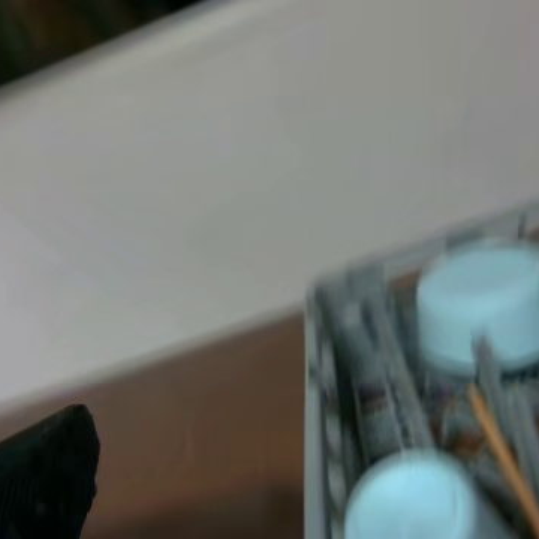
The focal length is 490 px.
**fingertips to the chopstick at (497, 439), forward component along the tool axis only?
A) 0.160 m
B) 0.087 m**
A)

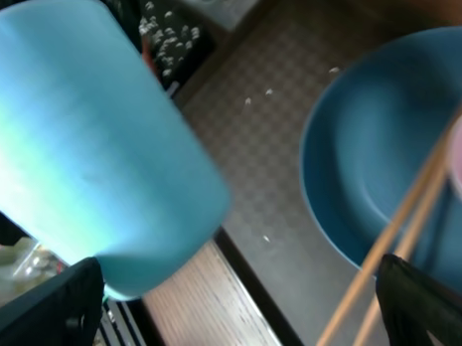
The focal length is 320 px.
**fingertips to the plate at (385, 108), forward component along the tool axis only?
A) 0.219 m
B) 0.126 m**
A)

